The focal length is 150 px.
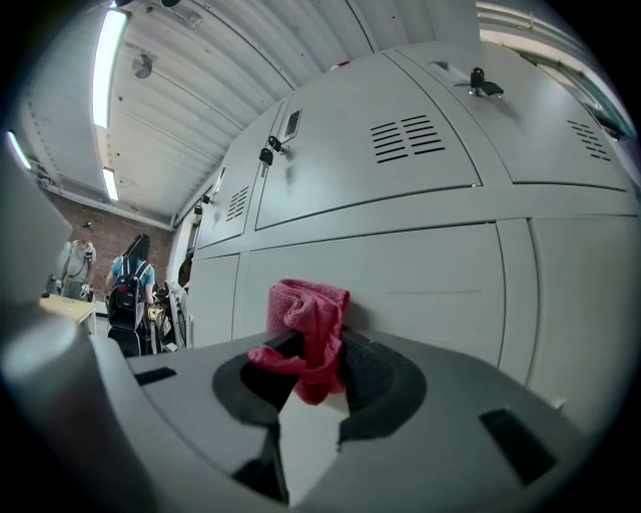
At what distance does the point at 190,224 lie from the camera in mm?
2763

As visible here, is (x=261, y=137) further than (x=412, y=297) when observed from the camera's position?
Yes

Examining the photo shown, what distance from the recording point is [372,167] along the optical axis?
0.13 m

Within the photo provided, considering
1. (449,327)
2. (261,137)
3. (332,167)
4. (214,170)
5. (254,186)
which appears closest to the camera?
(449,327)

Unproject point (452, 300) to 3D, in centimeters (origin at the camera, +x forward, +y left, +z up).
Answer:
(8.0, -8.7, -3.0)

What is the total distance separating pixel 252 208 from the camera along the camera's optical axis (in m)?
0.23

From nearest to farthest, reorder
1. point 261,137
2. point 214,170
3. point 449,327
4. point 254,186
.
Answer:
point 449,327 < point 254,186 < point 261,137 < point 214,170

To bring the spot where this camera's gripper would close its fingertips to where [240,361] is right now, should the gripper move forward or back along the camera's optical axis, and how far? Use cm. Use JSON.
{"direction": "back", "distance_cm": 5.2}

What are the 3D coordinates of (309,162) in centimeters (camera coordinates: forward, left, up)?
(18.0, 1.5, 11.9)

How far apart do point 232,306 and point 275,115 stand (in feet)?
1.45

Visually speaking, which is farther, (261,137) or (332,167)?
(261,137)

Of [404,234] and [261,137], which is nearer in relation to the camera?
[404,234]

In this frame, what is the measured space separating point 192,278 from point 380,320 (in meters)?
0.46

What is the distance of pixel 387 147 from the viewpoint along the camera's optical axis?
12.7 cm

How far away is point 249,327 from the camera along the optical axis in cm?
17.3

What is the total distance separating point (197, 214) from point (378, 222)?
0.44m

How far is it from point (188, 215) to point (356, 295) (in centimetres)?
368.7

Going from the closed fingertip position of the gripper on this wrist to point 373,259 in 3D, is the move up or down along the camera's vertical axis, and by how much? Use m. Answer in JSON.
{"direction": "up", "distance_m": 0.049}

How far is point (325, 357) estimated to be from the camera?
94 mm

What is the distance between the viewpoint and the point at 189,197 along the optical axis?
89.05 inches

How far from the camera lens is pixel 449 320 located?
78 mm

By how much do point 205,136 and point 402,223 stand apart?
2190 mm

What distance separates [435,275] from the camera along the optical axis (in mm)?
89

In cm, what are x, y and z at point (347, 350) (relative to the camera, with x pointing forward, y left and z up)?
(8.7, -1.7, -6.2)

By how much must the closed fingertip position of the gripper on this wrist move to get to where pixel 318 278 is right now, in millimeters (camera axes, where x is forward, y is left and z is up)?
(30, -5, 31)

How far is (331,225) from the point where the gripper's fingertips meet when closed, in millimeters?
89

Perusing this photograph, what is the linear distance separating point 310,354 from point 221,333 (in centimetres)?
20.2
